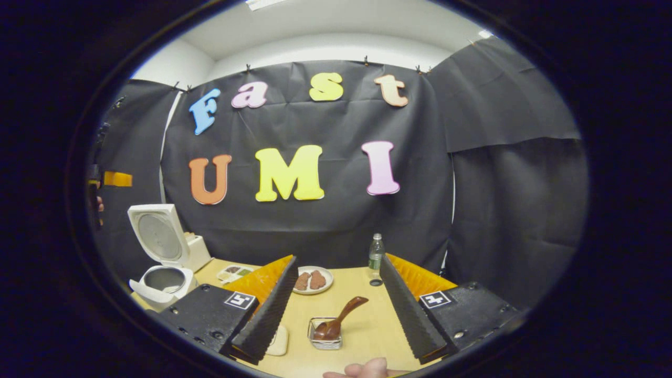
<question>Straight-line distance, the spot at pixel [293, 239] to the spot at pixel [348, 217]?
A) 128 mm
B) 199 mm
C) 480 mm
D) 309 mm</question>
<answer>D</answer>
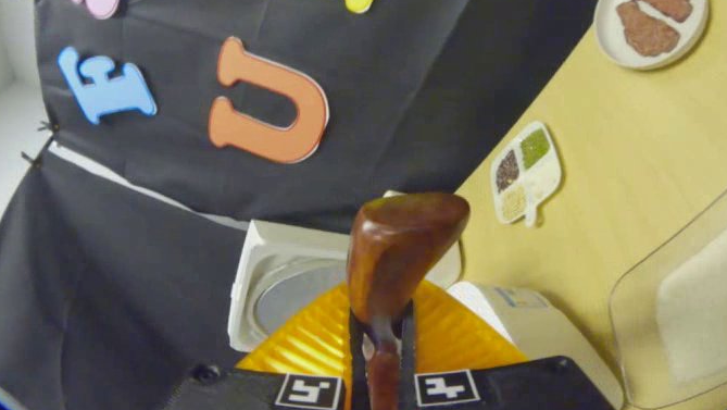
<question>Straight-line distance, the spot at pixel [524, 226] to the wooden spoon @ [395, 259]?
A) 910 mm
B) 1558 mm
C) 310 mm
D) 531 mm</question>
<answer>D</answer>
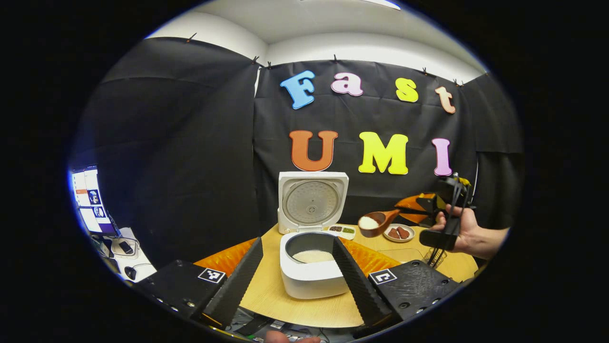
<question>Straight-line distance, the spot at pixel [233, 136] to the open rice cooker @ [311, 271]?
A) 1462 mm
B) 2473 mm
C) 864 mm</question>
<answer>C</answer>
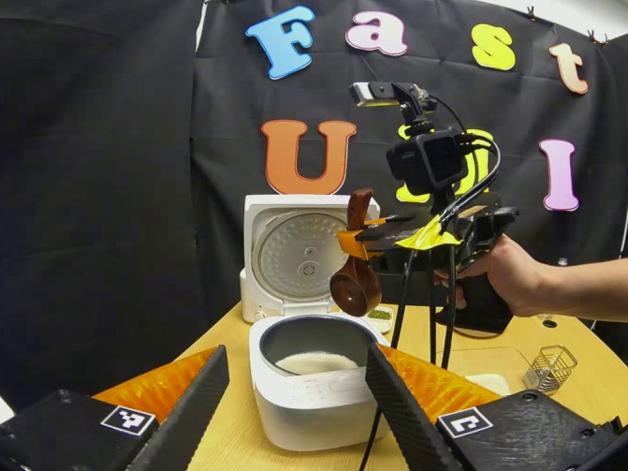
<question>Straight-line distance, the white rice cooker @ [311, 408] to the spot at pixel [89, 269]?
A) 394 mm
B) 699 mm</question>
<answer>B</answer>
